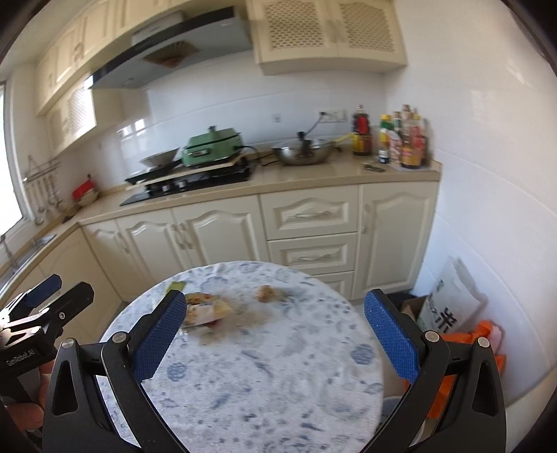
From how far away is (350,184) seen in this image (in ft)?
2.59

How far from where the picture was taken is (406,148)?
0.76 meters

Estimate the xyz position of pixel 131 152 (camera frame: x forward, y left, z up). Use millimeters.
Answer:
(1310, 1088, 586)

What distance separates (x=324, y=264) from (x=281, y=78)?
3.570ft

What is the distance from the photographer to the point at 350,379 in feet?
0.80

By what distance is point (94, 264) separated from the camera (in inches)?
42.22

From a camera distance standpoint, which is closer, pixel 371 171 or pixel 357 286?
pixel 371 171

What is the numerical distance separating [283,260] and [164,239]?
599 mm

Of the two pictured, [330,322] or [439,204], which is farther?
[439,204]

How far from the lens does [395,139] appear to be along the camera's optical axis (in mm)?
793

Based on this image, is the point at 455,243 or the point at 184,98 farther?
the point at 184,98

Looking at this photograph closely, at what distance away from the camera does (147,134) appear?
1.25 meters

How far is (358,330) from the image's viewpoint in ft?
1.04

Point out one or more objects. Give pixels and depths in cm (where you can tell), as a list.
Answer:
- orange bag [442, 397]
- white sack [449, 300]: 57.6 cm
- table [260, 383]: 26.2 cm

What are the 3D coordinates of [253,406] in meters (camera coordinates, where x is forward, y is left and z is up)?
(0.229, 0.028, -0.250)

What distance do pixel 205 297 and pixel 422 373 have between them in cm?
42.4

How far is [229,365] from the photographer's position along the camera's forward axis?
11.58 inches

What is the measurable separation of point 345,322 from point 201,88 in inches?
56.30
